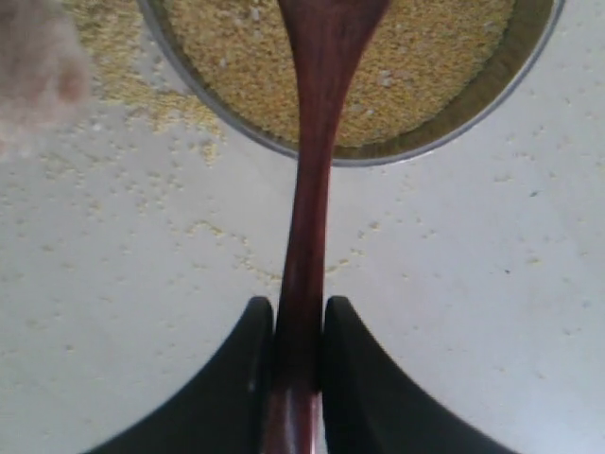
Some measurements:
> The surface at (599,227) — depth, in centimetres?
25.1 cm
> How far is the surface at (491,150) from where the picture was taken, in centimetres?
23.1 cm
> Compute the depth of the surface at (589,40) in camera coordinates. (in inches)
8.8 in
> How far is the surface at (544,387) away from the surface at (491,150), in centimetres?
14.9 cm
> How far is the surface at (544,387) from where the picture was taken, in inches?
10.9 in
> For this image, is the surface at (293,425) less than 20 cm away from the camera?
yes
